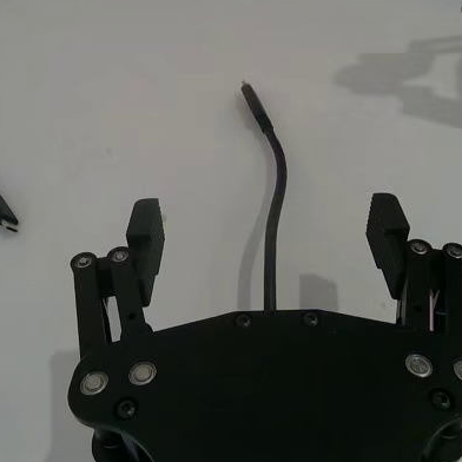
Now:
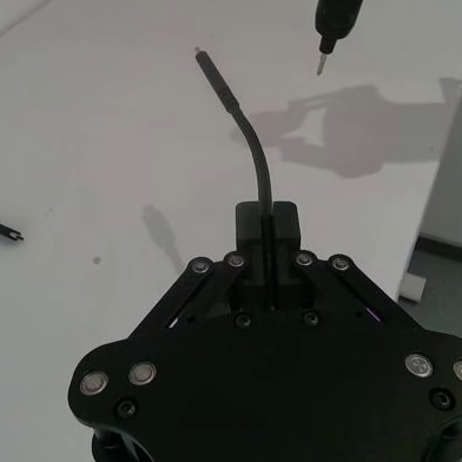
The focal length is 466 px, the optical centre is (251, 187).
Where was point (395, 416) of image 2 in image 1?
on the gripper
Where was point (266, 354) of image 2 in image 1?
on the gripper
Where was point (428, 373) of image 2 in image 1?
on the gripper
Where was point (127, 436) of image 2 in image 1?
on the gripper
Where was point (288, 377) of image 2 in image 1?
on the gripper
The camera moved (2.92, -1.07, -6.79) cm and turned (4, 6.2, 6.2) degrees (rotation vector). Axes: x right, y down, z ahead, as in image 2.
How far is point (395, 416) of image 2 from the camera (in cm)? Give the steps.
Same point in image 1: it moves with the camera, so can't triangulate
Depth by eye ≈ 9.0 cm
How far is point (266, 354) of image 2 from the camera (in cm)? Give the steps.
Same point in image 1: it moves with the camera, so can't triangulate
Depth by eye ≈ 10.4 cm
